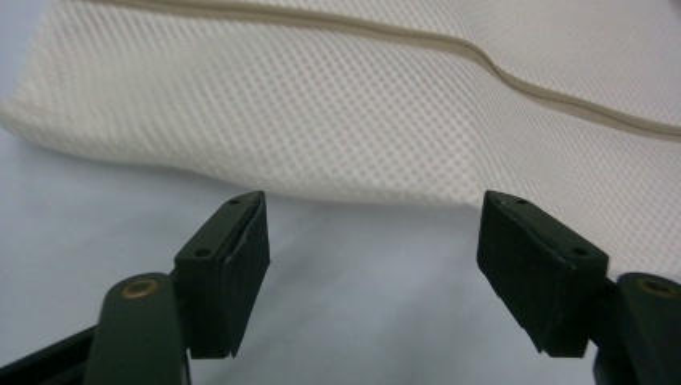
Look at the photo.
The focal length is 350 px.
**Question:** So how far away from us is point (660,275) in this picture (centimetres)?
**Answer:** about 17.7 cm

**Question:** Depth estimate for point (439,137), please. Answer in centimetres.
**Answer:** about 14.3 cm

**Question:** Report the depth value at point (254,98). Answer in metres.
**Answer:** about 0.137 m

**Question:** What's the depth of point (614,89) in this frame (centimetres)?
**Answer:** about 23.1 cm

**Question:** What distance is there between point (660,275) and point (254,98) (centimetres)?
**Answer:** about 21.7 cm

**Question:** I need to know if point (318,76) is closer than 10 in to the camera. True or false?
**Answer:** true

